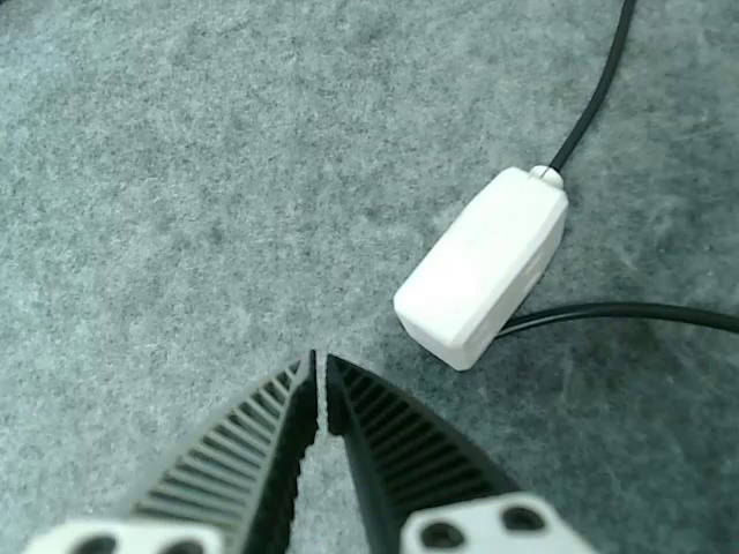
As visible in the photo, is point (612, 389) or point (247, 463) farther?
point (612, 389)

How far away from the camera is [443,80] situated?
198mm

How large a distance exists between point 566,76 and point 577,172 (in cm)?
3.8

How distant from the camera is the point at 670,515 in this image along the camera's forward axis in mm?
147

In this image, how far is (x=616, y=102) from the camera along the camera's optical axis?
7.10 inches

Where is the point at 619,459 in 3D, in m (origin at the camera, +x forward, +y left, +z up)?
(0.151, -0.075, -0.053)

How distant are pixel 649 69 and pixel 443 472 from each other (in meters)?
0.164

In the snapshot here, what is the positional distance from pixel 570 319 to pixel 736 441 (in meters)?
0.055

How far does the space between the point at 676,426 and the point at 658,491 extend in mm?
19

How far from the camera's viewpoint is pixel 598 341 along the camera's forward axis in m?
0.158

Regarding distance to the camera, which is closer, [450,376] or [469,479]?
[469,479]

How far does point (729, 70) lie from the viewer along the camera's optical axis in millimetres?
174

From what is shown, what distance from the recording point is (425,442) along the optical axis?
9.2cm

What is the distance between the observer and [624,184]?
6.81 inches

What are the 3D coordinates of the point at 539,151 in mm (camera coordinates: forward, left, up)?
(184, -63, 43)

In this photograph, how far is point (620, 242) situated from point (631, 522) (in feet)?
0.272

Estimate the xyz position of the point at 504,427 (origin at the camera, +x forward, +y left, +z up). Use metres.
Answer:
(0.159, -0.044, -0.046)

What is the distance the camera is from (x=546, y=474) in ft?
0.506

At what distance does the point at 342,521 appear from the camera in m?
0.164
